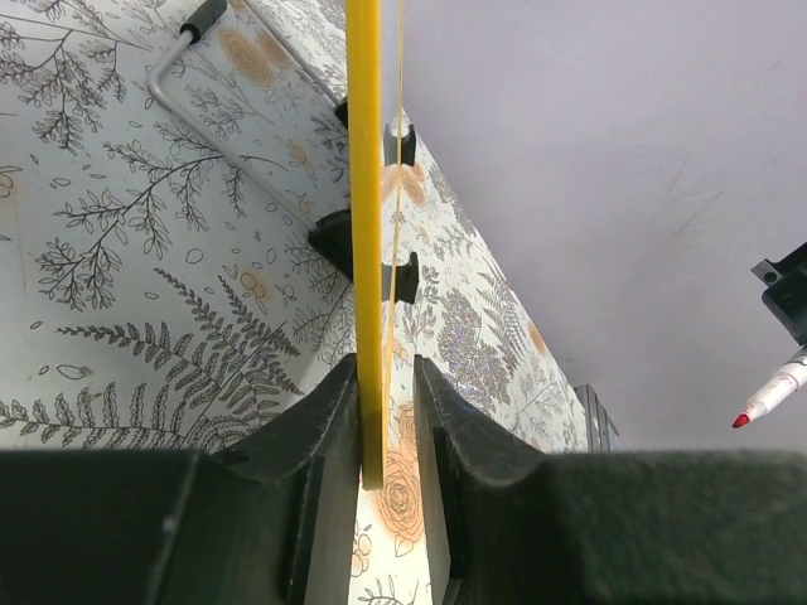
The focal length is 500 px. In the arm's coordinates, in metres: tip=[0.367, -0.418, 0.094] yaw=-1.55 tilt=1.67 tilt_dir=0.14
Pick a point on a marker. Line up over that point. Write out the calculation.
Marker: pixel (791, 377)
Where the gripper would land: (242, 443)
Error right in the picture ≈ 0.132 m
Error up in the picture ≈ 0.030 m
Picture right, in the arm's axes = (cos(yaw), sin(yaw)) = (cos(-1.55), sin(-1.55)) = (0.021, -1.000)
Picture up, in the arm's axes = (-sin(yaw), cos(yaw)) = (1.000, 0.021)
Move = error right × picture right + error up × picture up = 0.132 × (0.021, -1.000) + 0.030 × (1.000, 0.021) = (0.033, -0.131) m
Goal = tip + move = (0.367, -0.418) + (0.033, -0.131) = (0.400, -0.549) m
Distance to move = √(0.033² + (-0.131)²) = 0.135 m
Lined up before moving (within 0.02 m)? 0.135 ≥ 0.02, so no
